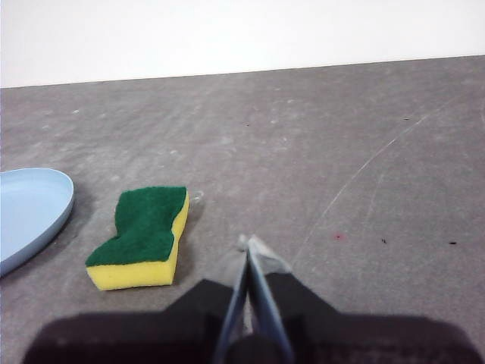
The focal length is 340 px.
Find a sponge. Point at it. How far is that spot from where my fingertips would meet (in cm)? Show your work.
Where the fingertips would meet: at (248, 247), depth ≈ 13.4 cm
Sponge: at (137, 258), depth ≈ 27.0 cm
Forward = object depth - fingertip depth = 27.0 - 13.4 = 13.6 cm
Right of the fingertips ≈ -8.7 cm
Down from the fingertips ≈ 3.5 cm
Total distance = √(forward² + right² + down²) = √(13.6² + (-8.7)² + 3.5²) = 16.5 cm
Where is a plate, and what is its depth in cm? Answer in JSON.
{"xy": [38, 195], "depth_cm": 41.2}
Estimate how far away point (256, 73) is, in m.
0.761
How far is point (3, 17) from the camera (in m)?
0.820
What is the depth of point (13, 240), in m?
0.348
